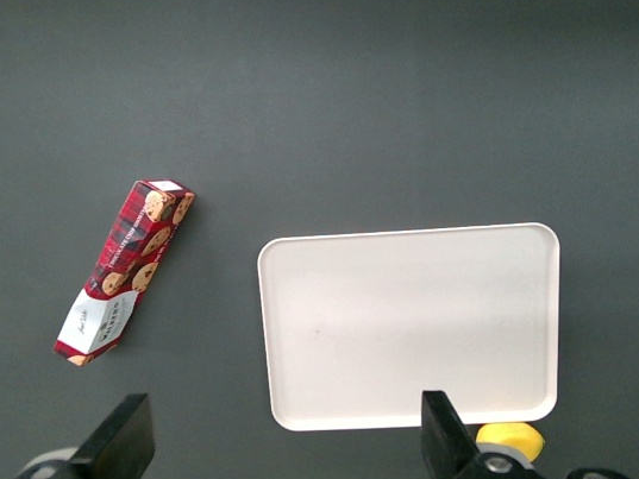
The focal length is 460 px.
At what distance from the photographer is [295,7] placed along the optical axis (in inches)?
21.81

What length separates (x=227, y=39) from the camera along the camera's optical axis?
0.563m

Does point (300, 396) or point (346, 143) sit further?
point (300, 396)

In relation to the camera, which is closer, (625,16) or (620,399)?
(625,16)

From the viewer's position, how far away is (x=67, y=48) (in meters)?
0.572

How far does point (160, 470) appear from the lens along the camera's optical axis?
644 millimetres

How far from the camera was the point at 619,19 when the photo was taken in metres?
0.540

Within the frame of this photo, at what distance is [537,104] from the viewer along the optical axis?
55.7cm

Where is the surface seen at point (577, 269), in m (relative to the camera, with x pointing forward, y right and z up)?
(0.581, 0.326, -0.038)

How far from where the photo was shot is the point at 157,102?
577mm

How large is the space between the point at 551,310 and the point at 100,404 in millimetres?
619

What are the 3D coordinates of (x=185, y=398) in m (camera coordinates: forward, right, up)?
(0.627, -0.185, -0.219)

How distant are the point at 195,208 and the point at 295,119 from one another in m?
0.170

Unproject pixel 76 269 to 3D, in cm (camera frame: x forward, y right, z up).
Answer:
(61.0, -32.3, -4.0)

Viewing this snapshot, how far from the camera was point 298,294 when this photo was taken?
598 millimetres

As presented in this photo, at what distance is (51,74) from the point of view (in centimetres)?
57.8

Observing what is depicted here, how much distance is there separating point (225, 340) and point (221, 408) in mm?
98

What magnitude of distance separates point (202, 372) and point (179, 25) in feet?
1.463

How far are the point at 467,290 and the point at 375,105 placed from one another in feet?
0.853

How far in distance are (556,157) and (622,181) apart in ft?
0.287
